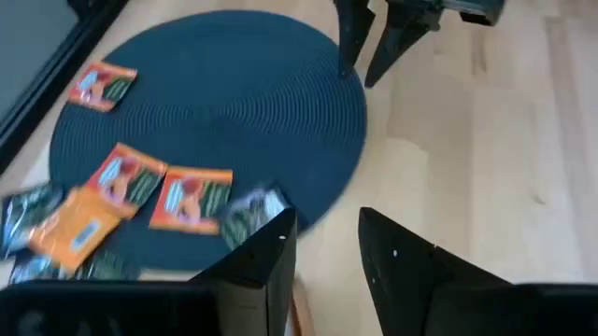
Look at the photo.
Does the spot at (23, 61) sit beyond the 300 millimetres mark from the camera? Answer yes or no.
Yes

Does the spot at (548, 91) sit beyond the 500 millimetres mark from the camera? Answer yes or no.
No

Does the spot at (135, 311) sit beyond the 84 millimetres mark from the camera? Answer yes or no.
No

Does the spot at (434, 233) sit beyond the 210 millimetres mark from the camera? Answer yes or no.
Yes

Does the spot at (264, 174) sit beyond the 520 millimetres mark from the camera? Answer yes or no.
No

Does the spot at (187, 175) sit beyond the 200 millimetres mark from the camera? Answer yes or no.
Yes

